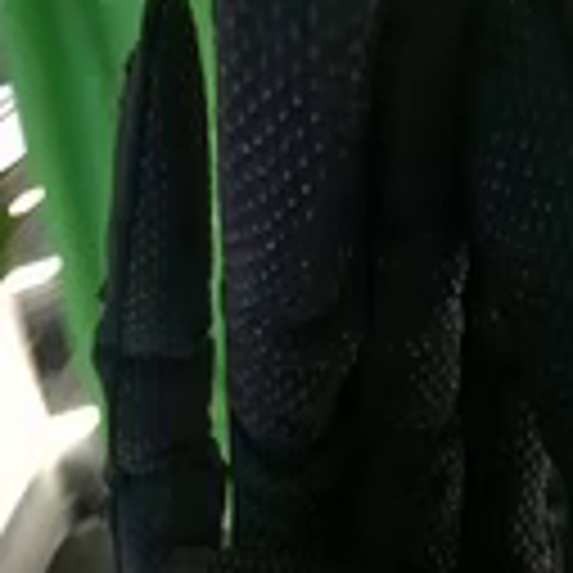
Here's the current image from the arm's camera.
The spot at pixel (15,29) and the spot at pixel (47,435): which of them is farther from the lens?
The spot at pixel (47,435).

So is the spot at pixel (83,182) further from the camera than 8ft, would you say? Write 1 for yes and 0 for no.
0

Check if the spot at pixel (65,232) is closer to camera than the spot at pixel (33,448). Write 1 for yes and 0 for no.
1

Find the depth of the spot at pixel (65,191). (in feet) A rough figure will do.
Roughly 4ft.

How far away from the viewer does the spot at pixel (106,24) sit (feet)? A rough figure will do.
Roughly 4ft.

